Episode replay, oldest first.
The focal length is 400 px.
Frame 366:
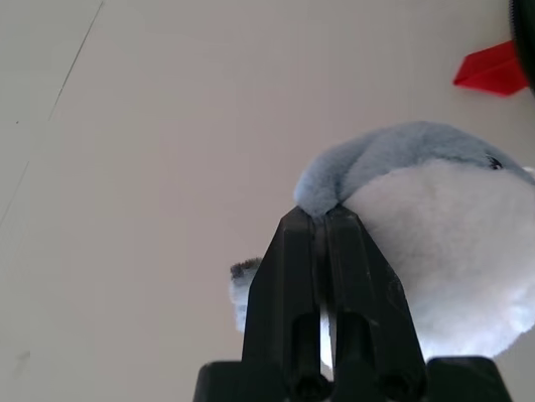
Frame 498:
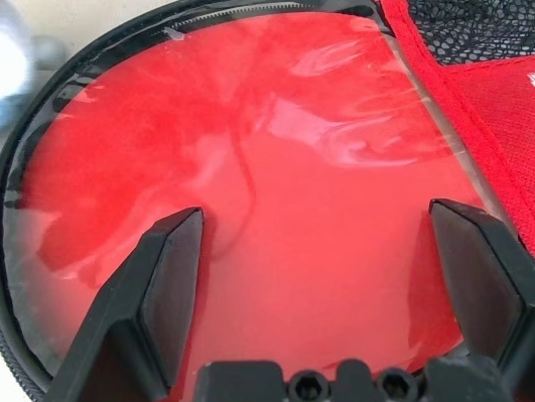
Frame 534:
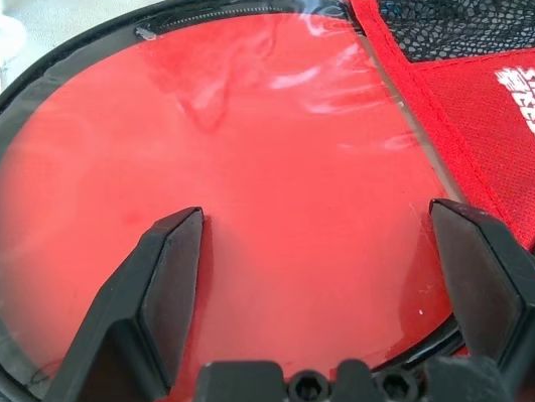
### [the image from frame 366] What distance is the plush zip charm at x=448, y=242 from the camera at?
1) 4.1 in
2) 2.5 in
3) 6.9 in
1

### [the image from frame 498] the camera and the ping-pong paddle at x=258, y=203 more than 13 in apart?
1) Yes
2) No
2

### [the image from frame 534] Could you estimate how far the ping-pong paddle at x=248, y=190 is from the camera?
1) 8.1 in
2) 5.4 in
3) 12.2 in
2

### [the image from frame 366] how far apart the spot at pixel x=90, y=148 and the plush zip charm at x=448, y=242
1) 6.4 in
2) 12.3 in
2

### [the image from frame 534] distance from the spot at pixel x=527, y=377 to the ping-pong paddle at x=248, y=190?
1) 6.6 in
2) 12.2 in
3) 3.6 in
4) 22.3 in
3

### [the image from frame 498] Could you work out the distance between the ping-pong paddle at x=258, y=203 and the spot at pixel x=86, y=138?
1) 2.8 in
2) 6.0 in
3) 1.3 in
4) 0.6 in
1

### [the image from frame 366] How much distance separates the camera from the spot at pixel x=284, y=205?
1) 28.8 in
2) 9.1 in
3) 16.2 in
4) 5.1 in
2

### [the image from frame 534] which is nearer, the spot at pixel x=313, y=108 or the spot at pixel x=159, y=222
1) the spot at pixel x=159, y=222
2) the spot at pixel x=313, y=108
1

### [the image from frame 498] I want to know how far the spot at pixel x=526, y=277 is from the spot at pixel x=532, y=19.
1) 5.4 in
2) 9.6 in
1

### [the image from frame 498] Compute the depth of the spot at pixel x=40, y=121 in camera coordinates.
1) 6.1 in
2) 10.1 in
1

